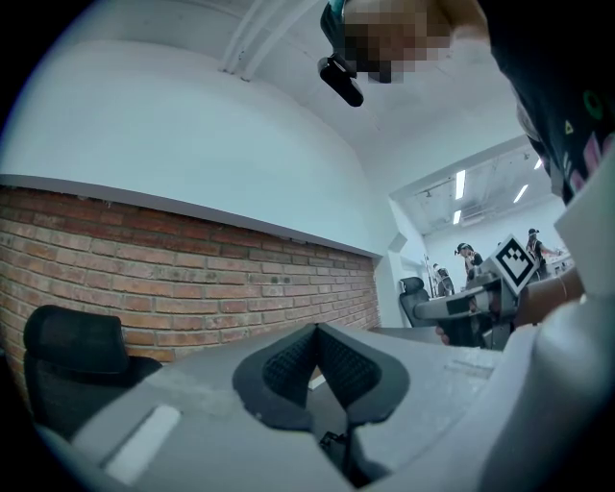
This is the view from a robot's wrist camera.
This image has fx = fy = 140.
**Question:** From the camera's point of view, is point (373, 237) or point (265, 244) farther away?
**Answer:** point (373, 237)

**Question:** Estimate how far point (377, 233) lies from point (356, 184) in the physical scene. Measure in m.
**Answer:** 0.54 metres

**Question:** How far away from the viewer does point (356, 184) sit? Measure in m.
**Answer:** 1.36 metres

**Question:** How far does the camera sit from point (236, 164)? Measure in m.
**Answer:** 0.53 metres

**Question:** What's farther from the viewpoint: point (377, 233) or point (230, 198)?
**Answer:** point (377, 233)

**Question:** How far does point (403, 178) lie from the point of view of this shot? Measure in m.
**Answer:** 1.35 metres

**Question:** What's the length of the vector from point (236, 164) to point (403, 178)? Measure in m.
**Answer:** 1.63 metres

